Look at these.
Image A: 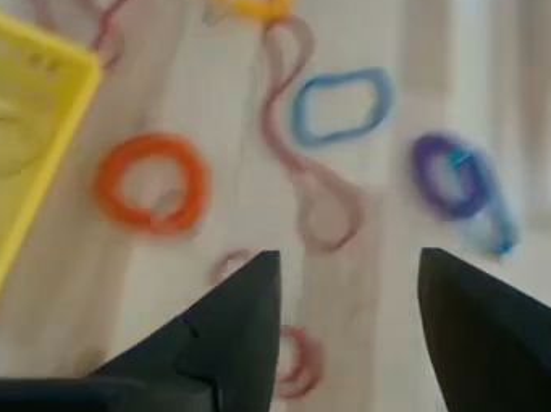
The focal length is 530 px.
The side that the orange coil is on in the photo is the left.
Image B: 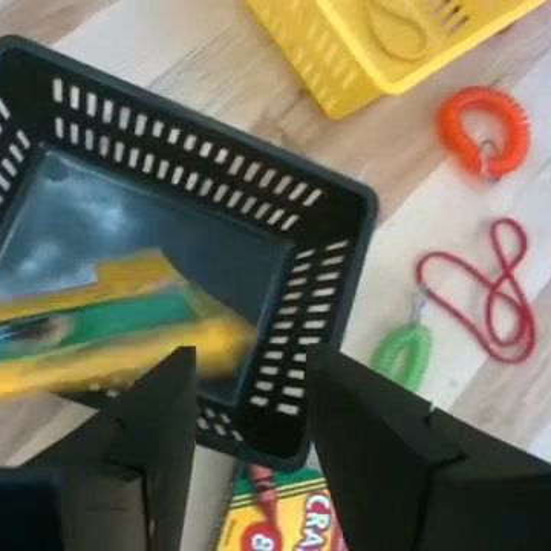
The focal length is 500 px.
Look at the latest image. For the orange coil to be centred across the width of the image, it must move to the left.
